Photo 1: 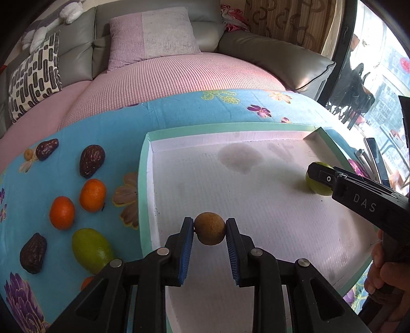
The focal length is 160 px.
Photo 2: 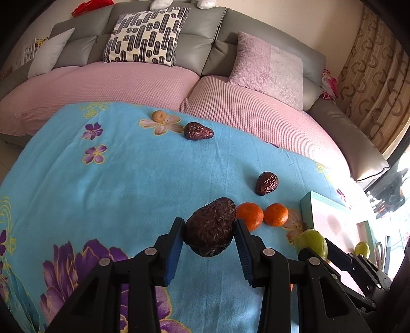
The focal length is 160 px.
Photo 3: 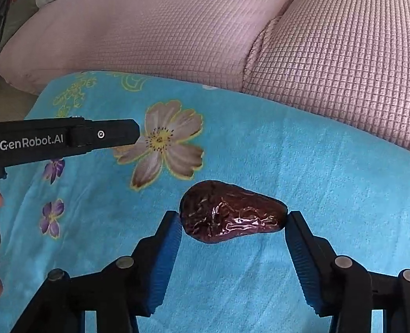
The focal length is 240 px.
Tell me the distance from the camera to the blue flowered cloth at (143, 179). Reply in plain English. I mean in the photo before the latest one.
The depth of the blue flowered cloth at (143, 179) is 19.8 cm.
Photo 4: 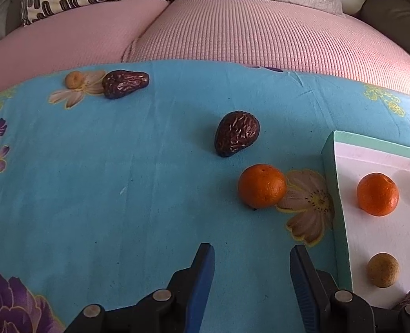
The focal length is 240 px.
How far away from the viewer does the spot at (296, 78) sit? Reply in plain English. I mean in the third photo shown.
The depth of the spot at (296, 78) is 21.3 cm.
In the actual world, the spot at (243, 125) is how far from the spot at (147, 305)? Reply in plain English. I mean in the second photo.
Measured in 3D, the distance from the spot at (243, 125) to the spot at (147, 305) is 42.2 cm.
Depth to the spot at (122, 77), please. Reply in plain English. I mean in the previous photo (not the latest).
The camera is separated from the spot at (122, 77) by 26.0 cm.
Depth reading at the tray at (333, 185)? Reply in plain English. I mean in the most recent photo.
The tray at (333, 185) lies at roughly 17.0 cm from the camera.
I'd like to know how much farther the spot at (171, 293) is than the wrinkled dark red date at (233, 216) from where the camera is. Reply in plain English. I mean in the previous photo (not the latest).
The depth of the spot at (171, 293) exceeds that of the wrinkled dark red date at (233, 216) by 3.5 cm.
